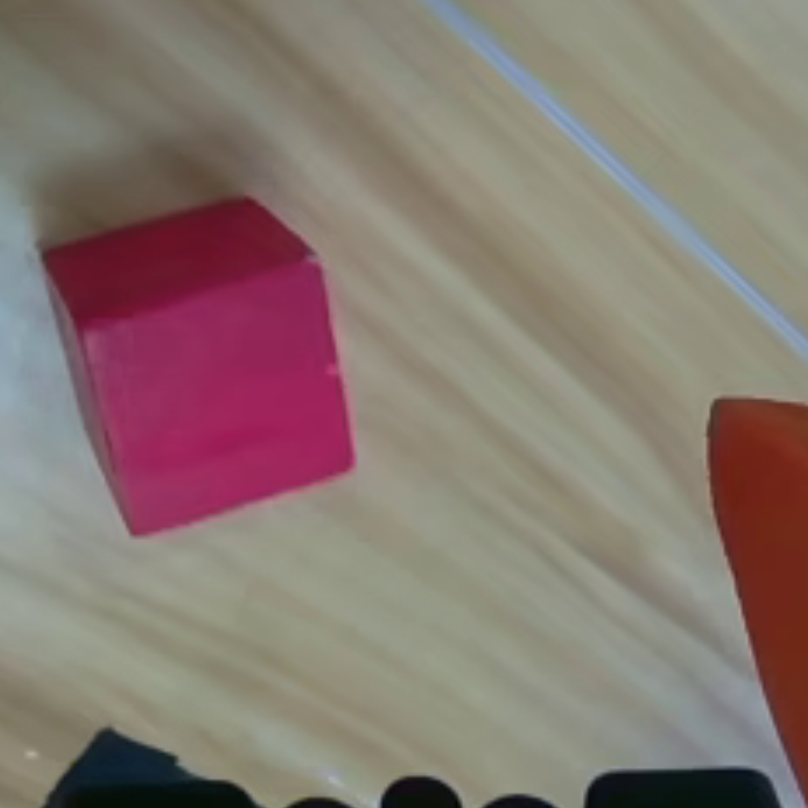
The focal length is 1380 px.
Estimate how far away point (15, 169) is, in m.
0.239
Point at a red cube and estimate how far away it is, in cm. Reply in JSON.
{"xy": [194, 313], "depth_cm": 21.4}
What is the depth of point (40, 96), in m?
0.235
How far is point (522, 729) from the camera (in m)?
0.322
